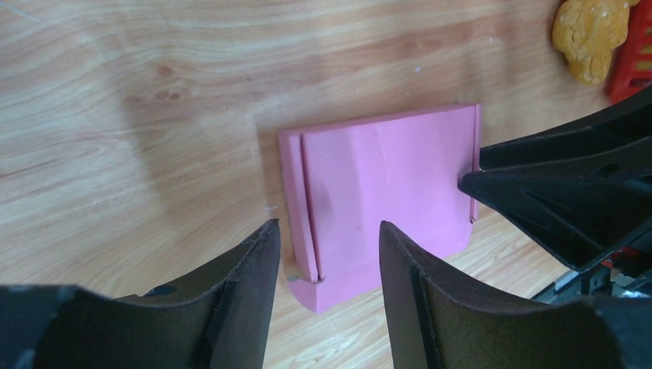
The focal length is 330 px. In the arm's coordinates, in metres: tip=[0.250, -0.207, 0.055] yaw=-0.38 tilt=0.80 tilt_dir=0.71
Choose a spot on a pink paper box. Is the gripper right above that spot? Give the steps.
Pink paper box: pixel (374, 169)
Spot straight below the gripper: (309, 213)
Error right in the picture ≈ 0.038 m
Error up in the picture ≈ 0.021 m
Picture right, in the arm's axes = (cos(yaw), sin(yaw)) = (cos(-0.38), sin(-0.38)) = (0.929, -0.371)
Picture up, in the arm's axes = (-sin(yaw), cos(yaw)) = (0.371, 0.929)
Move = error right × picture right + error up × picture up = 0.038 × (0.929, -0.371) + 0.021 × (0.371, 0.929) = (0.043, 0.005) m
Goal = tip + move = (0.250, -0.207) + (0.043, 0.005) = (0.293, -0.202) m
Length of the move = √(0.043² + 0.005²) = 0.043 m
Lined up (within 0.02 m)? 0.043 ≥ 0.02, so no
